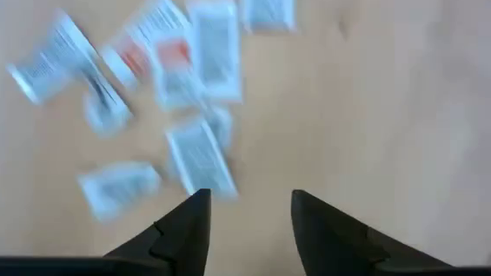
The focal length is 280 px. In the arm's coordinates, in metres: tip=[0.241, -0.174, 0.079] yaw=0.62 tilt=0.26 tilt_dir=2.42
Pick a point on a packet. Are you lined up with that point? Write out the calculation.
Packet: at (44, 72)
Going straight down, the gripper lands at: (238, 166)
Offset right in the picture ~ -0.144 m
Offset up in the picture ~ 0.070 m
Picture right, in the arm's axes = (cos(yaw), sin(yaw)) = (cos(0.62), sin(0.62)) = (0.814, 0.581)
Picture up, in the arm's axes = (-sin(yaw), cos(yaw)) = (-0.581, 0.814)
Move = offset right * picture right + offset up * picture up = -0.144 * (0.814, 0.581) + 0.070 * (-0.581, 0.814) = (-0.158, -0.027) m
Target = tip + move = (0.241, -0.174) + (-0.158, -0.027) = (0.083, -0.201) m
Length of the move = sqrt((-0.158)**2 + (-0.027)**2) = 0.160 m
Lined up (within 0.02 m)? 0.160 >= 0.02, so no
